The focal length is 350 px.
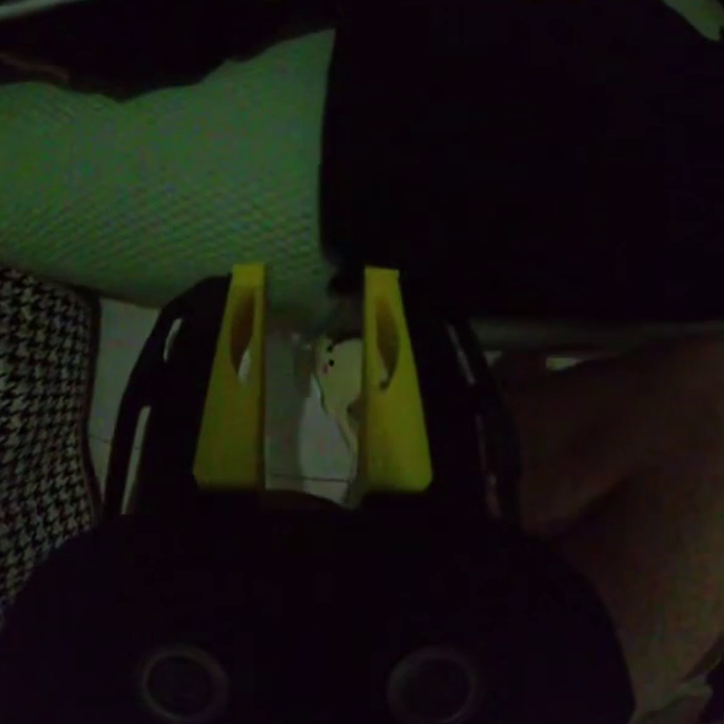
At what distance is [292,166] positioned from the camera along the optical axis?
0.745ft

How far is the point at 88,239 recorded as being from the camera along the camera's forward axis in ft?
0.77

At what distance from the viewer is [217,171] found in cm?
22.0

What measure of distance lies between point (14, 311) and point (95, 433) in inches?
19.23

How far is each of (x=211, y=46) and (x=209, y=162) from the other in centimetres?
10.5

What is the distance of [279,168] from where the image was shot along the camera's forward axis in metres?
0.23

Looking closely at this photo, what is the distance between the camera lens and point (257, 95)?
0.21 metres

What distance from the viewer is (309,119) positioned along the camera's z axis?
8.65 inches

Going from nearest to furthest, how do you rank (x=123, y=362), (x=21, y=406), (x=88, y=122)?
(x=88, y=122) → (x=21, y=406) → (x=123, y=362)

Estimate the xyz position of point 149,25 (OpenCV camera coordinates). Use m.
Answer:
(-0.165, -0.259, 0.147)

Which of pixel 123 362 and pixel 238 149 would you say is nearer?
pixel 238 149

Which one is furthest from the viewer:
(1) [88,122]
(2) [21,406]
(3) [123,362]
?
(3) [123,362]

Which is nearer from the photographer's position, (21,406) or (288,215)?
(288,215)

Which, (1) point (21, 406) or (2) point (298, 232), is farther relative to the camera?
(1) point (21, 406)

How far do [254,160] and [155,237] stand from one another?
0.355 ft

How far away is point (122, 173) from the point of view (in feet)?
0.68

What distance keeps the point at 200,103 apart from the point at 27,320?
62.1cm

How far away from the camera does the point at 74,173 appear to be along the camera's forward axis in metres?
0.20

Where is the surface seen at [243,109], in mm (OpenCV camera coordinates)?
(-91, -196, 210)

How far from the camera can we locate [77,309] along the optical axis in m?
0.65

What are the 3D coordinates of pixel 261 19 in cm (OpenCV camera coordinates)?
(-7.5, -27.3, 17.7)

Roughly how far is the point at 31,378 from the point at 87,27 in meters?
0.68

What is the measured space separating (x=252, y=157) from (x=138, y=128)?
0.11 meters
